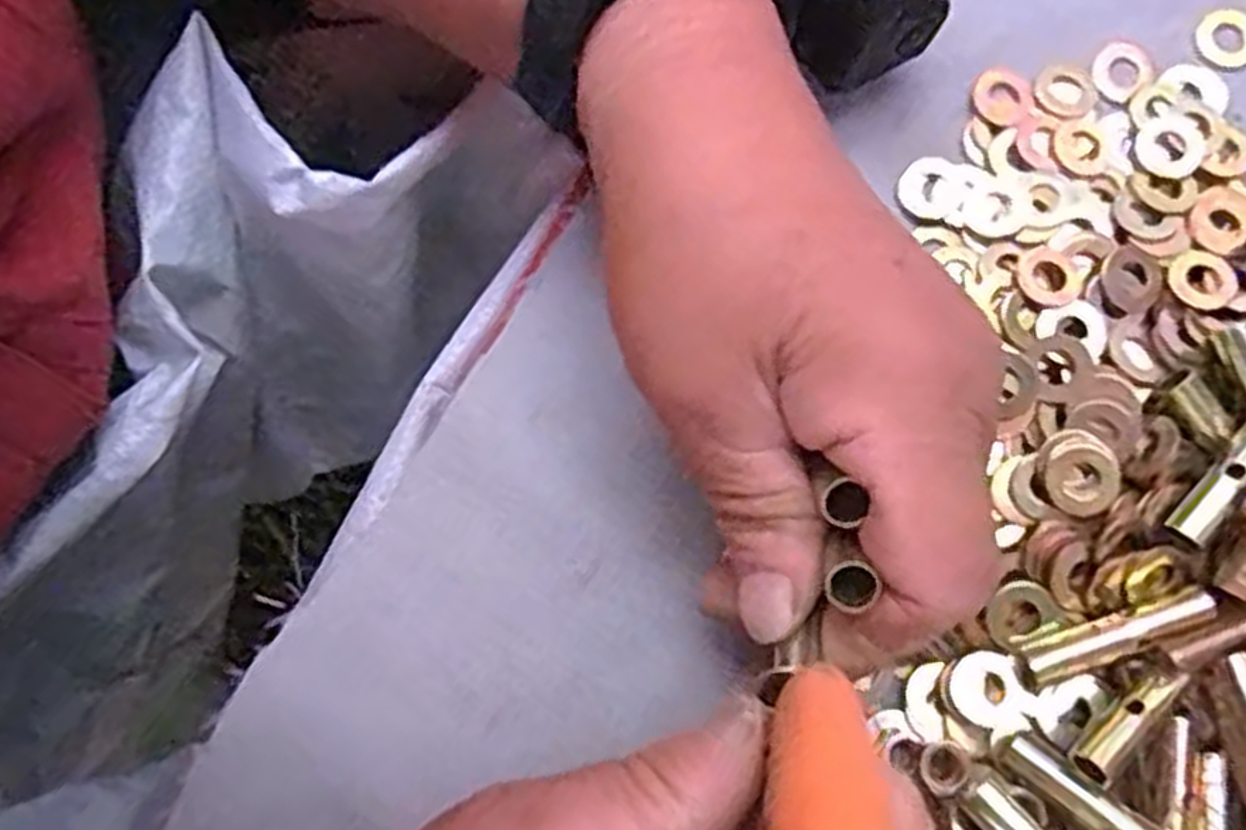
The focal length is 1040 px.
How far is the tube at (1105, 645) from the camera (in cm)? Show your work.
Edges: (1021, 671), (1217, 603)
True span ~ 4.7 cm
Span in the image = sqrt((1217 - 1021)**2 + (671 - 603)**2) = 207 px
Distance = focal length * true span / span in the image = 1040 * 4.7 / 207 = 23.6 cm
